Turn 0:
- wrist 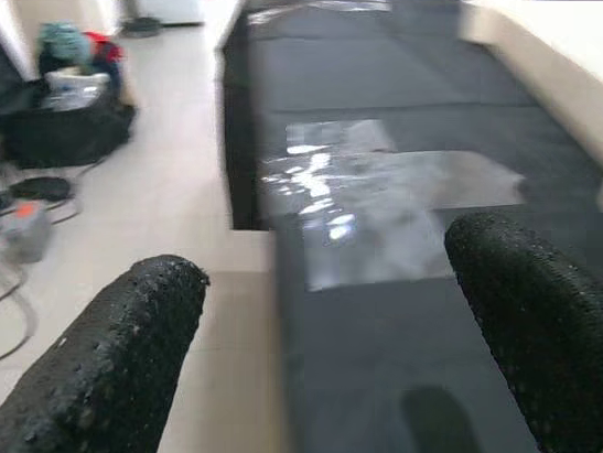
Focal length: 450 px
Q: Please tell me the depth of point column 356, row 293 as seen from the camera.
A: around 6.5 inches
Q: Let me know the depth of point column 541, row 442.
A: around 2.8 inches
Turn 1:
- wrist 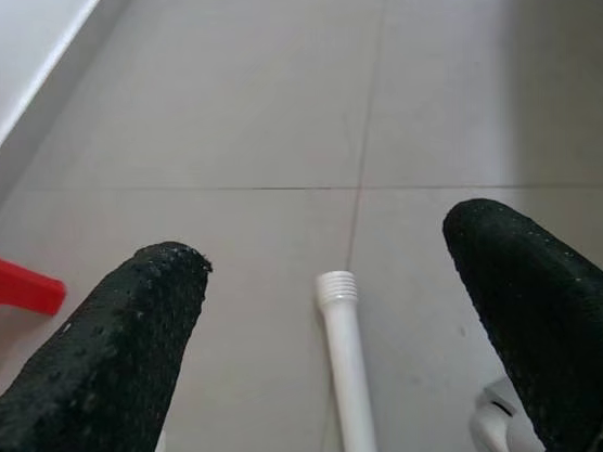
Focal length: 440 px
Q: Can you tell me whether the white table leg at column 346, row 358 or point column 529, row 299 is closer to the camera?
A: point column 529, row 299
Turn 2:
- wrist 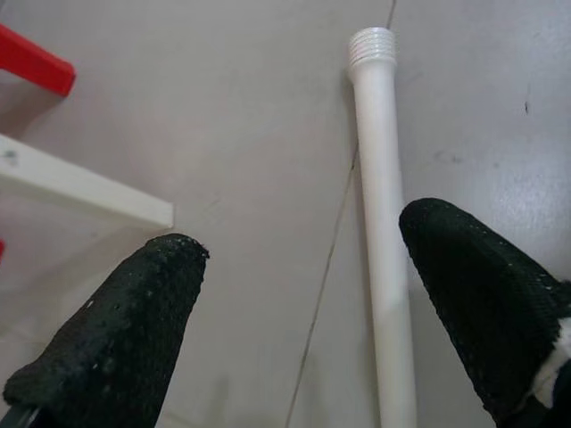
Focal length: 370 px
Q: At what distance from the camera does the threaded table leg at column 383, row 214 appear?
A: around 13.1 inches
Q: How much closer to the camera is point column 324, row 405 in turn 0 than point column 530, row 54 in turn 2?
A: 8.3 inches
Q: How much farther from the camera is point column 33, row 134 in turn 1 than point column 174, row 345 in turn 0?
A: 32.7 inches
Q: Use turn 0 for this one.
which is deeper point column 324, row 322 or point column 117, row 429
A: point column 324, row 322
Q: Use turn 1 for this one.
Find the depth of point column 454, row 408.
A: around 19.2 inches
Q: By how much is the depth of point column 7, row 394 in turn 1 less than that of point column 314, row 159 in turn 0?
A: 7.7 inches
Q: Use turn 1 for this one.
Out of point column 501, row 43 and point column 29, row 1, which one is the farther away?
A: point column 29, row 1
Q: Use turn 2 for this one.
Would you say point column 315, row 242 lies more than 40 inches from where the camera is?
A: no
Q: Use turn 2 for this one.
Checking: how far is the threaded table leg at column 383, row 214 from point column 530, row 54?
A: around 7.9 inches
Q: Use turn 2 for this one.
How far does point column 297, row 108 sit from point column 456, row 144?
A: around 6.7 inches
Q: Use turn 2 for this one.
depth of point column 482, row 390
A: around 2.8 inches
